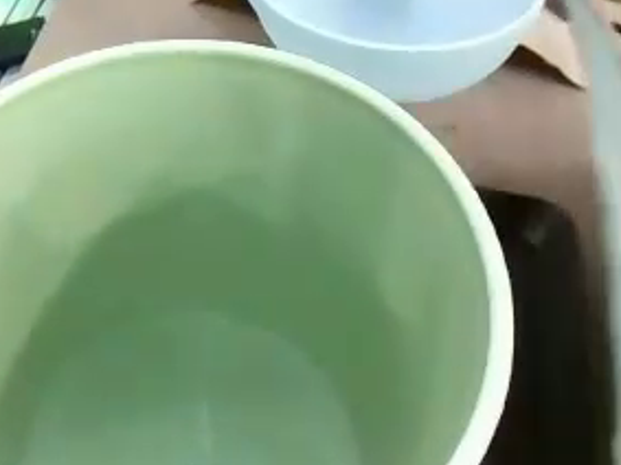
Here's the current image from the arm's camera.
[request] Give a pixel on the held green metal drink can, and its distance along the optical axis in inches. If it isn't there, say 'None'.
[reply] None
[request] So how far away from us is the green cup at x=183, y=332 in this picture (inches)? Just the number. If it isn't there, say 'None'.
[reply] 6.5
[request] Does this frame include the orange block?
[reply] no
